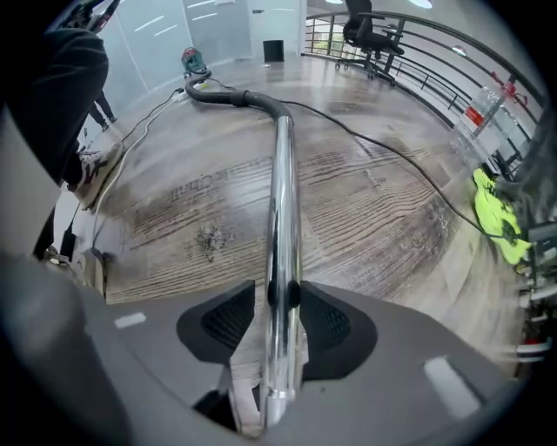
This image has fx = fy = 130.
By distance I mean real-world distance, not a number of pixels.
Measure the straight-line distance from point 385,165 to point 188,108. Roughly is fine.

572mm

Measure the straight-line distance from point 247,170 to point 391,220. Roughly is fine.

231mm

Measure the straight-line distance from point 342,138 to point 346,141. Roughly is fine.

11mm

